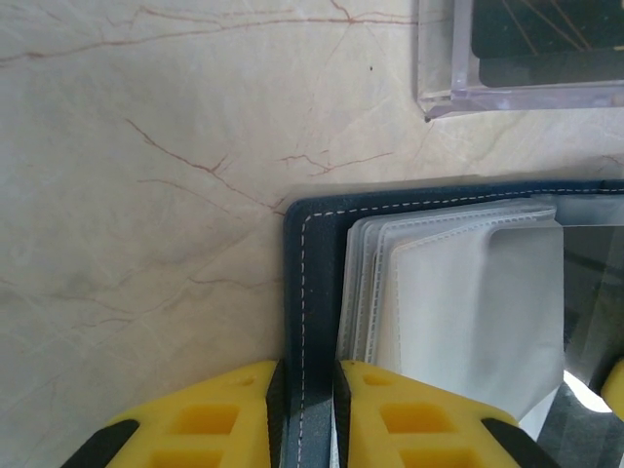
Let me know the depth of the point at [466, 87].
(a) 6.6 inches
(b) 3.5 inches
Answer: b
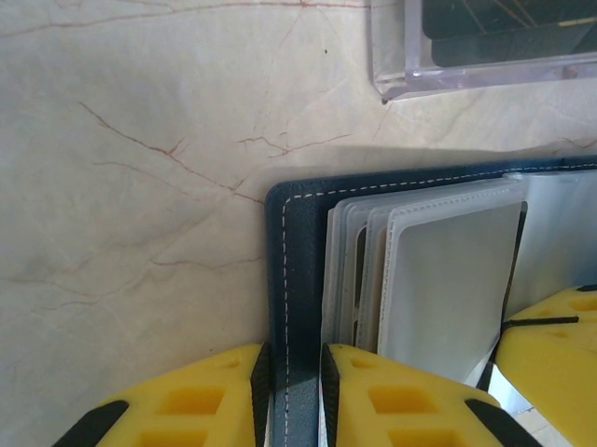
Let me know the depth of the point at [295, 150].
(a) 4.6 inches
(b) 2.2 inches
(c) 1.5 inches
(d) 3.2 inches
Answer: d
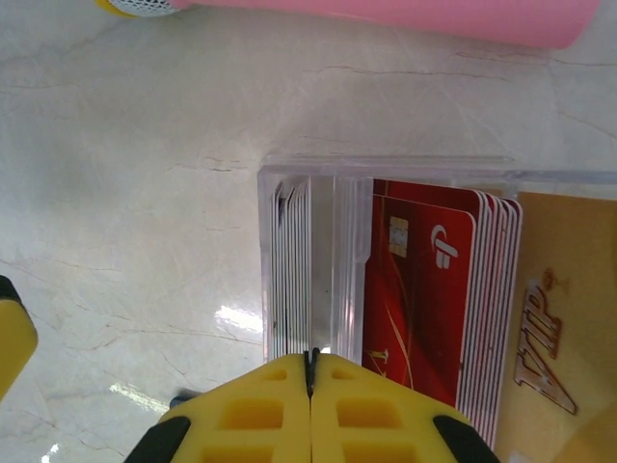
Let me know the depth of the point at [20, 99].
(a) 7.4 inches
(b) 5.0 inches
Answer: a
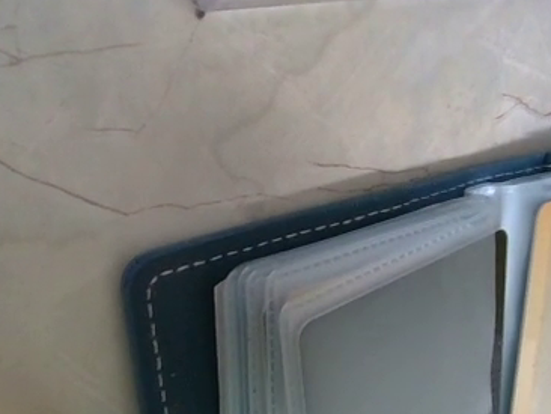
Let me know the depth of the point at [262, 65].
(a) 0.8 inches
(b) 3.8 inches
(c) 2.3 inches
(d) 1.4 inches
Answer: b
